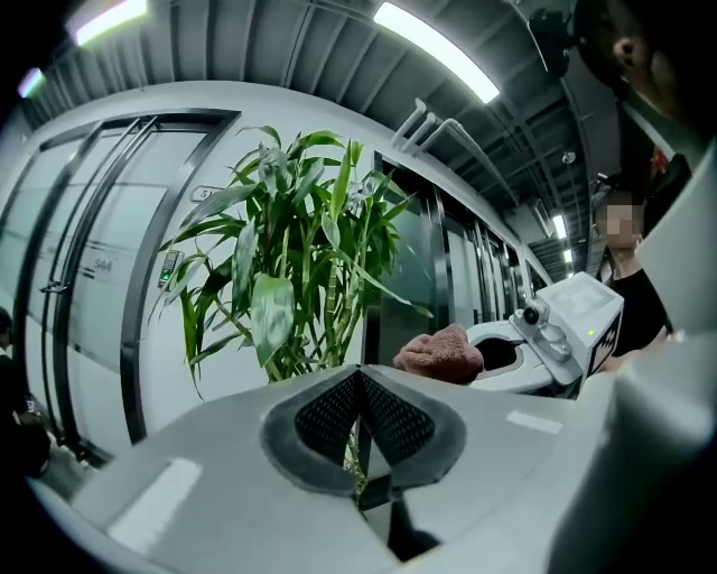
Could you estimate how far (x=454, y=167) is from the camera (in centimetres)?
181.8

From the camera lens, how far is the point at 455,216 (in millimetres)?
1716

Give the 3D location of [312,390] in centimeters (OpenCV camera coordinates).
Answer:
(-2.1, 4.9, 6.9)

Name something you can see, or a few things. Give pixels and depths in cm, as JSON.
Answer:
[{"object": "cloth", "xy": [438, 352], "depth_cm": 11.0}, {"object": "plant", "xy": [285, 280], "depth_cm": 25.0}]

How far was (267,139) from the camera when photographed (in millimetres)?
862

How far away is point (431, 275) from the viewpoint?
4.336ft

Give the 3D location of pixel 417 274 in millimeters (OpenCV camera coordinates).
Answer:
(463, -78, 1241)

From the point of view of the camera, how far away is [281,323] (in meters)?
0.188

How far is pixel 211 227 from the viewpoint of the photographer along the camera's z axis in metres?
0.295

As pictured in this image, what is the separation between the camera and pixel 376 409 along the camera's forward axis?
8.4 centimetres

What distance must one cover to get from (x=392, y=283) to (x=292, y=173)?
927 mm

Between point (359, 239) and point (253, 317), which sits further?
point (359, 239)

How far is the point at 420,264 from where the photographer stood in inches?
50.47

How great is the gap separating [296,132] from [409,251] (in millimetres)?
1264

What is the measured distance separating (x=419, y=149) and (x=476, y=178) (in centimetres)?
114.3

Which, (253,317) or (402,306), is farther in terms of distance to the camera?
(402,306)

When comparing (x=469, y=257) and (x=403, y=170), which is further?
(x=469, y=257)

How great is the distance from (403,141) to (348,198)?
1.796 metres
